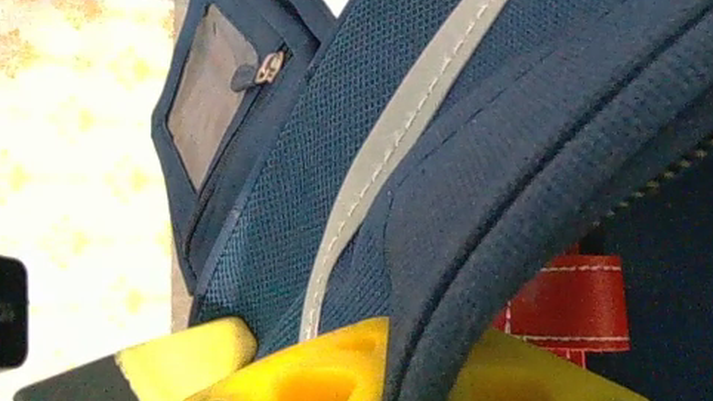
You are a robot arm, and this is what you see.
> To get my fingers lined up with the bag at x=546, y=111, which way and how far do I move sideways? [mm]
Right: 14 mm.
